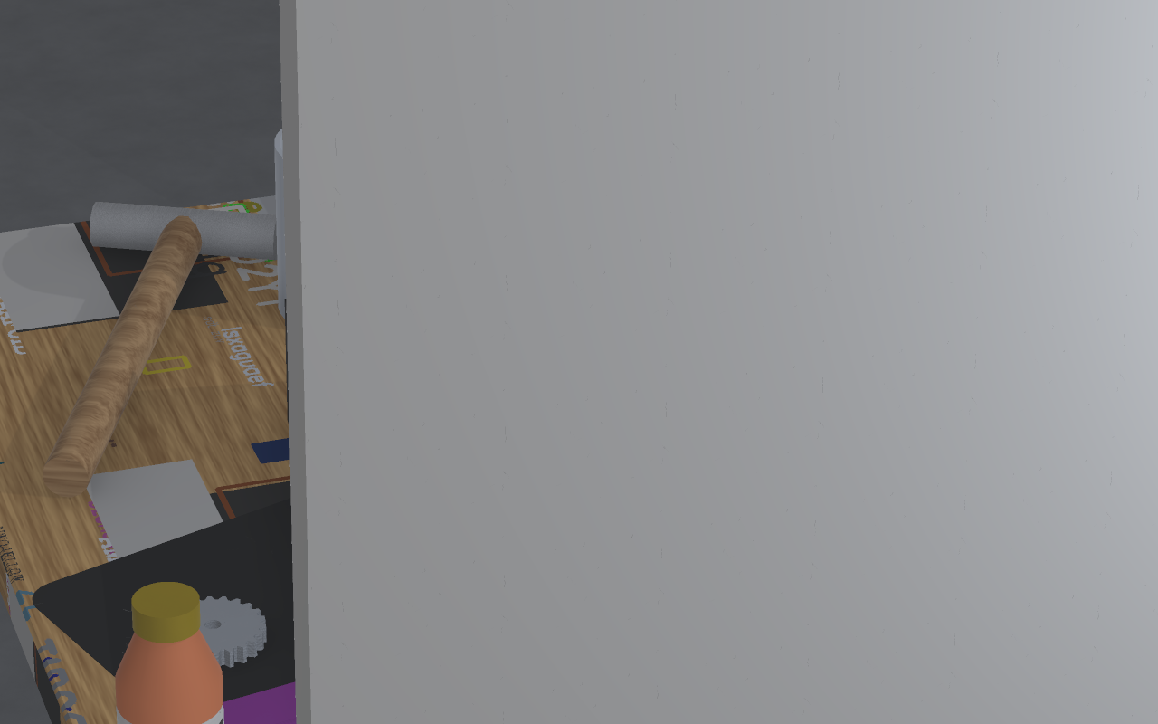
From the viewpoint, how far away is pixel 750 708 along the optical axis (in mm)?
1344

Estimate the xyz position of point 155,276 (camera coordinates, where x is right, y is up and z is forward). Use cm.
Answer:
(-24.2, 4.9, 220.6)

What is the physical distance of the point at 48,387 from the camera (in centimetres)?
214.3

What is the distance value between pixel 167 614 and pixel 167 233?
0.592m

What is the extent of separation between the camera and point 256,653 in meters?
1.908

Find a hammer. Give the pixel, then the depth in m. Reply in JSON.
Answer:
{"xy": [144, 315], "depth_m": 2.167}

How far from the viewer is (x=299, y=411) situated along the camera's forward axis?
1.235 meters

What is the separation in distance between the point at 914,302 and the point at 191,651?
528mm

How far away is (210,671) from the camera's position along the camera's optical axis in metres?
1.716

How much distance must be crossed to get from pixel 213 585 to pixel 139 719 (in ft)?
0.842

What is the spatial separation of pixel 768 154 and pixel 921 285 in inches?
3.15

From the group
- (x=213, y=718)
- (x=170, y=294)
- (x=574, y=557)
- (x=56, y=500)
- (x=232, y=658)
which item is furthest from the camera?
(x=170, y=294)

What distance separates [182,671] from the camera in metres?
1.705

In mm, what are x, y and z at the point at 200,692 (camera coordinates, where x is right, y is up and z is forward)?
(-167, -146, 1710)

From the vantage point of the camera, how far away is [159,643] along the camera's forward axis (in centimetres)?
170.2

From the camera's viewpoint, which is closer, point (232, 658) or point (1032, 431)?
point (1032, 431)

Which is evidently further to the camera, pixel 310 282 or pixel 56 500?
pixel 56 500

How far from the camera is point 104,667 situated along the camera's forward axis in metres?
1.897
